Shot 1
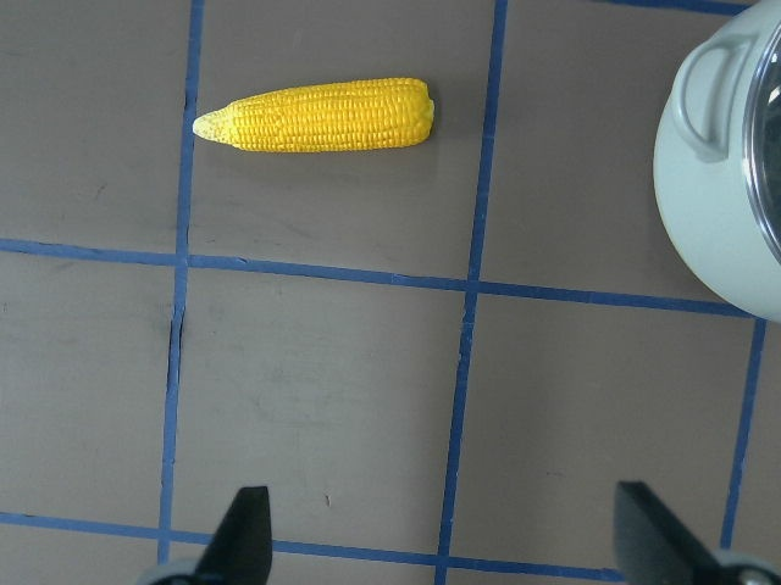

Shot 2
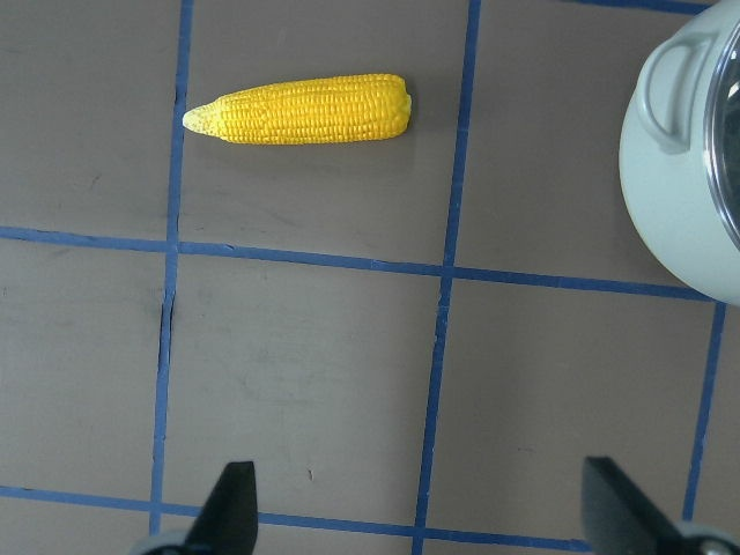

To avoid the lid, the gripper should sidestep left.
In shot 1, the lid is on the right.
